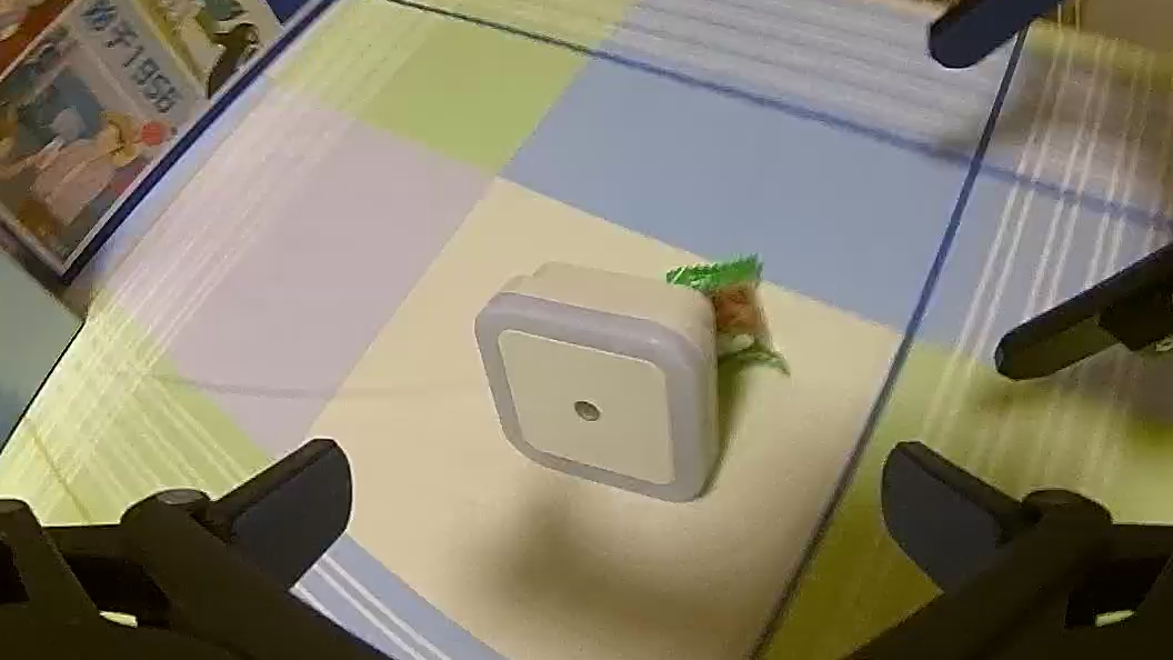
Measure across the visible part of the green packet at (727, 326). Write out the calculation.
True span ≈ 3.5 cm
Edge pixels: (711, 264), (738, 367)
Span in pixels = √((738 - 711)² + (367 - 264)²) = 106 px
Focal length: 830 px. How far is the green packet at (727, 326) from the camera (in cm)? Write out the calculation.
Distance from the camera = focal length · true span / span in pixels = 830 · 3.5 / 106 = 27.4 cm
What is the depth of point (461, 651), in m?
0.225
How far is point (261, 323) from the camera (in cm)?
32.2
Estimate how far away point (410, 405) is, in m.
0.283
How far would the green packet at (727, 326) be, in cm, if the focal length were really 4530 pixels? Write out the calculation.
Distance from the camera = focal length · true span / span in pixels = 4530 · 3.5 / 106 = 149.6 cm
